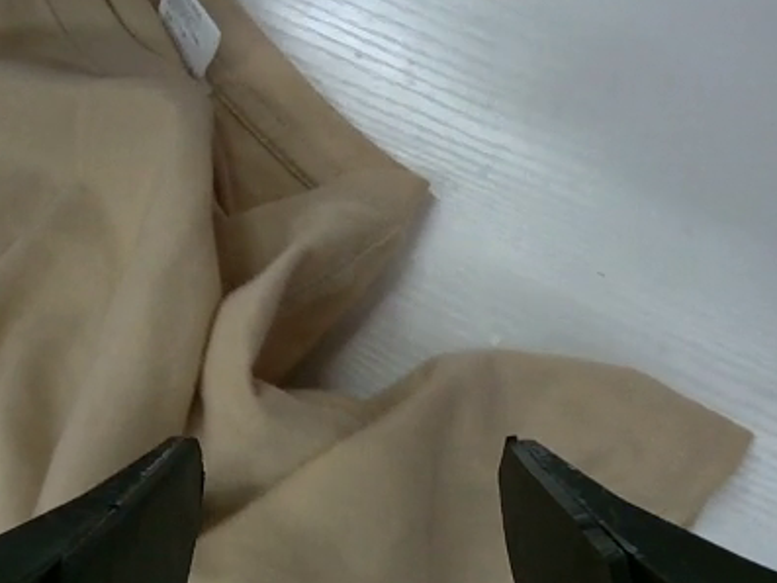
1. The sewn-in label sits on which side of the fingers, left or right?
left
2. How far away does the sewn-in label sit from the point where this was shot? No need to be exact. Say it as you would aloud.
two hundred fifty-six millimetres
